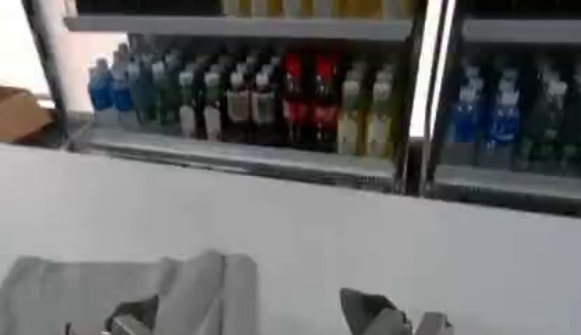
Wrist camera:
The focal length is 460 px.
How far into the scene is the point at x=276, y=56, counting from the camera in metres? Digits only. 1.280
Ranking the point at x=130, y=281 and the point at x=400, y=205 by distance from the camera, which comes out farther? point at x=400, y=205
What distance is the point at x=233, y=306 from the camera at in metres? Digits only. 0.271
